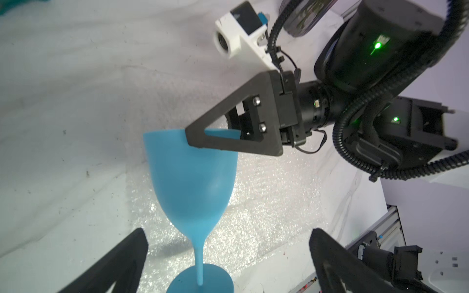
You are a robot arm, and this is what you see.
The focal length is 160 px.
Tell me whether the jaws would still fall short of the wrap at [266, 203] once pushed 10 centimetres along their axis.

Yes

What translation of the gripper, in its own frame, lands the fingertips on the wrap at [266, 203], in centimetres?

6.9 to the right, 15.2 down, 17.5 forward

